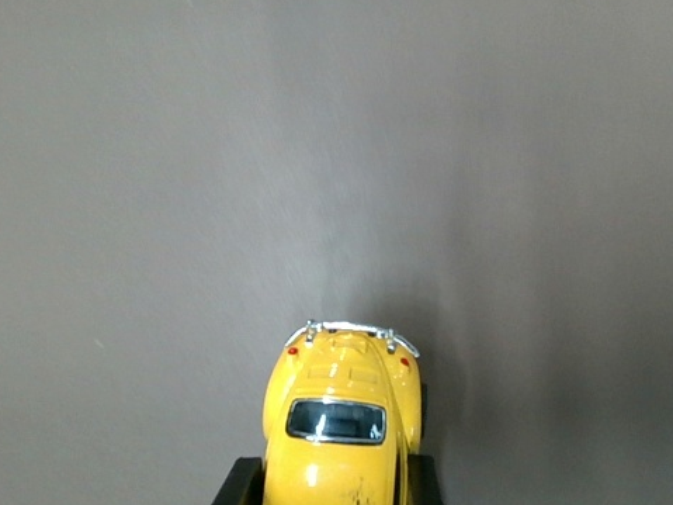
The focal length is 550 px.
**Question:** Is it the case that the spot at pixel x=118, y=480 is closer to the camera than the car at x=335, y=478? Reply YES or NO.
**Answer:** NO

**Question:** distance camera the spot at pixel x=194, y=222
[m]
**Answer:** It's about 0.229 m away.

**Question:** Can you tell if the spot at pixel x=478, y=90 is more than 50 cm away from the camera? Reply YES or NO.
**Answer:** NO

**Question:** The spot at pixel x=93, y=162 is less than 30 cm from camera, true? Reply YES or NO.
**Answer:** YES

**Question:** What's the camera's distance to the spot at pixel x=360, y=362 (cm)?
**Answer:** Around 15.2 cm.

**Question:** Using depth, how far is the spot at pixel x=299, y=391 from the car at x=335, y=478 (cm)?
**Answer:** Estimated: 2.5 cm.

